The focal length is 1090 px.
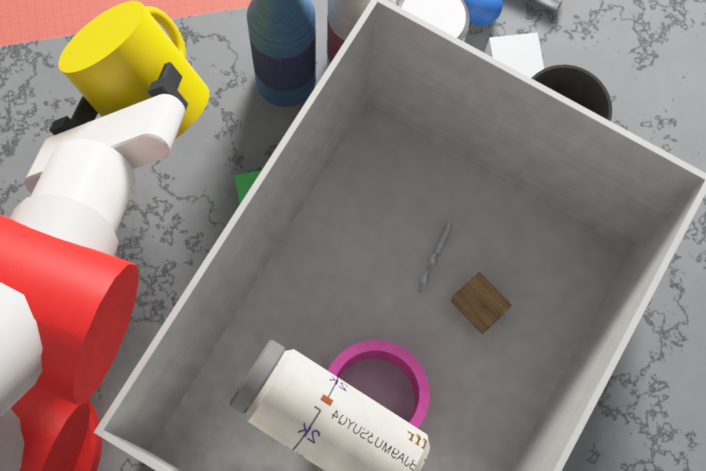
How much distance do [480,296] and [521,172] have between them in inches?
4.84

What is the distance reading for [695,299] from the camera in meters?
1.040

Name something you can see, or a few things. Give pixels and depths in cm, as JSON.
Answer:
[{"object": "block", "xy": [480, 302], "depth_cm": 100.3}]

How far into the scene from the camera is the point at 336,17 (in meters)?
0.949

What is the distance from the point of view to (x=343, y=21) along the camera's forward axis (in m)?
0.946

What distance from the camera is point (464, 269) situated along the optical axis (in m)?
1.038

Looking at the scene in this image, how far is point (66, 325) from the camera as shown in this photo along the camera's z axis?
0.701 metres

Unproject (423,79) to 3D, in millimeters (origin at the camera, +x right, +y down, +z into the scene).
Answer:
(61, -136, 953)

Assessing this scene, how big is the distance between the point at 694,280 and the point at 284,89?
0.431m

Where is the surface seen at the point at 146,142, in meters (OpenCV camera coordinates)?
(-0.154, -0.070, 0.818)

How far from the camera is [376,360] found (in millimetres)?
1013

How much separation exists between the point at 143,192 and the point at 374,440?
368 mm

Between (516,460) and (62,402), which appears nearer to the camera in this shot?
(62,402)

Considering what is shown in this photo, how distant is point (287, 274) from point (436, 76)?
238 mm

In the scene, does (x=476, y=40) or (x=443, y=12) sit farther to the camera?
(x=476, y=40)

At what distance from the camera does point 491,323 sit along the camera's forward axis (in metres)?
0.998

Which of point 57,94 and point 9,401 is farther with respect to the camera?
point 57,94

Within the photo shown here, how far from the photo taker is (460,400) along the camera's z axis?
3.297ft
